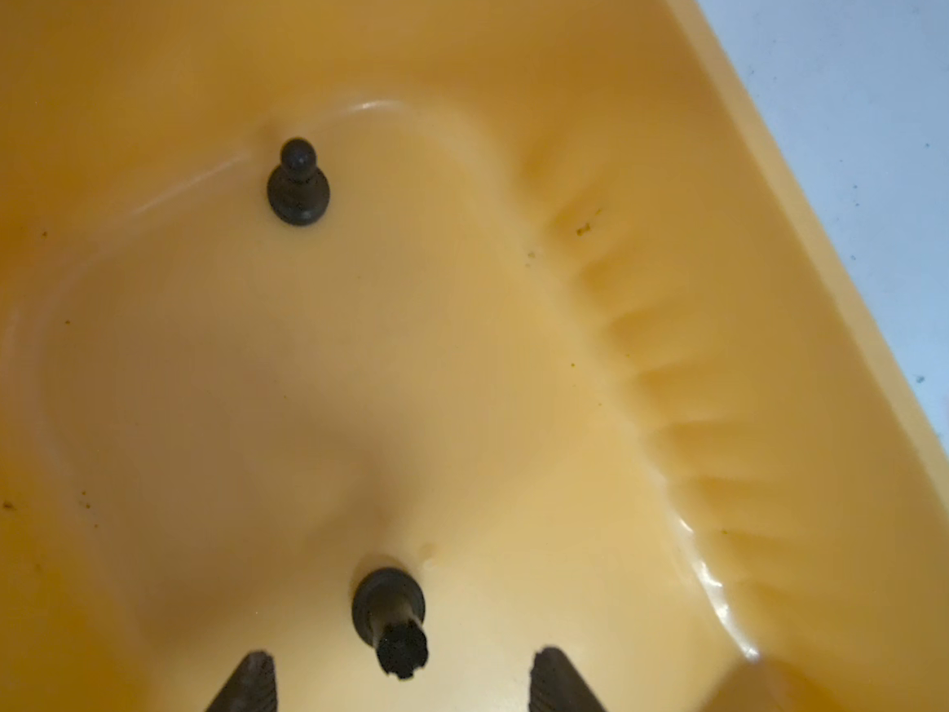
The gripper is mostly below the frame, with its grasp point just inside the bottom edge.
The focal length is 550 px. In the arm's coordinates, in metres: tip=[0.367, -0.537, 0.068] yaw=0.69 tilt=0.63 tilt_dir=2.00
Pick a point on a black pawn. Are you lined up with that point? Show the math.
Black pawn: pixel (297, 184)
Going straight down, the gripper lands at: (386, 654)
Gap right in the picture ≈ -0.019 m
Gap up in the picture ≈ 0.100 m
Picture right, in the arm's axes = (cos(yaw), sin(yaw)) = (cos(0.69), sin(0.69)) = (0.771, 0.637)
Picture up, in the arm's axes = (-sin(yaw), cos(yaw)) = (-0.637, 0.771)
Move = gap right × picture right + gap up × picture up = -0.019 × (0.771, 0.637) + 0.100 × (-0.637, 0.771) = (-0.078, 0.065) m
Goal = tip + move = (0.367, -0.537) + (-0.078, 0.065) = (0.289, -0.472) m
Length of the move = √((-0.078)² + 0.065²) = 0.102 m
Lined up (within 0.02 m)? 0.102 ≥ 0.02, so no
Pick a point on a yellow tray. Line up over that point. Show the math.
Yellow tray: pixel (53, 422)
Going straight down, the gripper lands at: (386, 654)
Gap right in the picture ≈ -0.073 m
Gap up in the picture ≈ 0.045 m
Picture right, in the arm's axes = (cos(yaw), sin(yaw)) = (cos(0.69), sin(0.69)) = (0.771, 0.637)
Picture up, in the arm's axes = (-sin(yaw), cos(yaw)) = (-0.637, 0.771)
Move = gap right × picture right + gap up × picture up = -0.073 × (0.771, 0.637) + 0.045 × (-0.637, 0.771) = (-0.085, -0.012) m
Goal = tip + move = (0.367, -0.537) + (-0.085, -0.012) = (0.282, -0.549) m
Length of the move = √((-0.085)² + (-0.012)²) = 0.086 m
Lined up before moving (within 0.02 m)? 0.086 ≥ 0.02, so no
